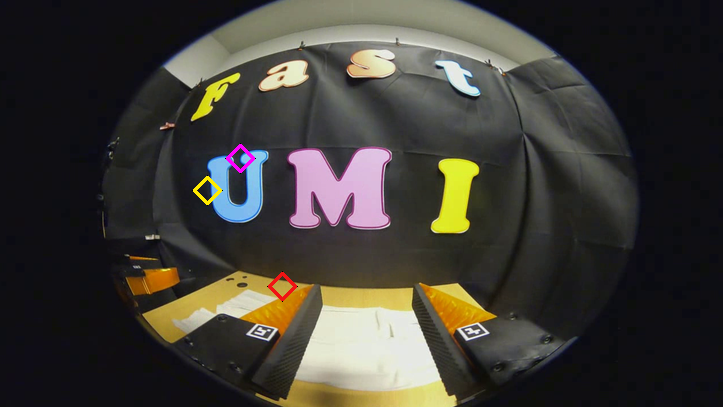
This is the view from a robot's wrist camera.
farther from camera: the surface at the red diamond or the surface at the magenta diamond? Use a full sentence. Depth comparison of the surface at the red diamond and the surface at the magenta diamond: the farther is the surface at the red diamond.
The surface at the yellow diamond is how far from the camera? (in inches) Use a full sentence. In this image, the depth of the surface at the yellow diamond is roughly 22.2 in.
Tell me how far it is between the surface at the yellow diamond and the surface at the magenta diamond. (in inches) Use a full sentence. The distance of the surface at the yellow diamond from the surface at the magenta diamond is about 9.1 in.
